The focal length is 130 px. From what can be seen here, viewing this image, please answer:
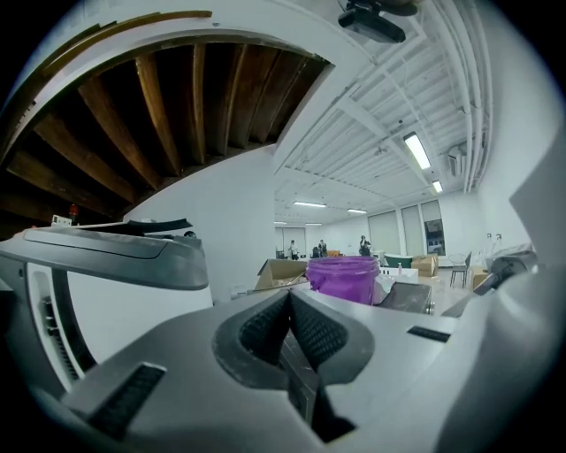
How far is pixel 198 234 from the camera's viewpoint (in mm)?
1243

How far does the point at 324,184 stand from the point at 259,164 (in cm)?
201.0

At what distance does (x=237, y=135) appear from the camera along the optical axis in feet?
4.175

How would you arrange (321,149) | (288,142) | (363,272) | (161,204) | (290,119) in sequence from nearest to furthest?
(363,272) → (161,204) → (290,119) → (288,142) → (321,149)

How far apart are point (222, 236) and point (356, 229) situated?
206.18 inches

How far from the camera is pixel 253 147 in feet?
5.095

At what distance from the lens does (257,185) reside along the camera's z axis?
1657 mm

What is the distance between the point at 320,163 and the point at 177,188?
93.88 inches

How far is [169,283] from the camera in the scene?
0.577ft

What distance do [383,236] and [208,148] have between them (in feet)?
20.422

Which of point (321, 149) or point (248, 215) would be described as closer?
point (248, 215)

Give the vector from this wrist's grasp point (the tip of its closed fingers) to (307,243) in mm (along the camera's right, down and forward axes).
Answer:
(870, 697, 5243)

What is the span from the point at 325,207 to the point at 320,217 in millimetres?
635

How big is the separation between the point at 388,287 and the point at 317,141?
2141mm

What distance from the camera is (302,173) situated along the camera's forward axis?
9.012 feet

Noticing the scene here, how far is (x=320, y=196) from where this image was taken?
3.983 metres

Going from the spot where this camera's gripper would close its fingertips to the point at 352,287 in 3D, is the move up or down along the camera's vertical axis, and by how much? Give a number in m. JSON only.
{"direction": "down", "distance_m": 0.060}

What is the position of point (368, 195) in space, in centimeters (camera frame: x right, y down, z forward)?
(267.0, -95.1, 387.7)

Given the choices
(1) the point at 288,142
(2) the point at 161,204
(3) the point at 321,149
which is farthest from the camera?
(3) the point at 321,149

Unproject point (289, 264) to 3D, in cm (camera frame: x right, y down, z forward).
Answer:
(3.5, 34.8, 117.0)

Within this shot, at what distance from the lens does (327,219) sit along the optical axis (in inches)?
201.91

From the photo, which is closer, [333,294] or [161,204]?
[333,294]

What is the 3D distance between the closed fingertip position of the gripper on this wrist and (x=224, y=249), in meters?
1.453

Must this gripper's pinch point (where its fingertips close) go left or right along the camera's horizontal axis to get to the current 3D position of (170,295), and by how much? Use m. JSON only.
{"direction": "left", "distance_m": 0.204}

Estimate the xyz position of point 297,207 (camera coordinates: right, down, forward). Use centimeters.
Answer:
(39.4, -59.3, 438.4)

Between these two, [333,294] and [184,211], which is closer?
[333,294]

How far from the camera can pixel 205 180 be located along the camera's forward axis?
1303mm
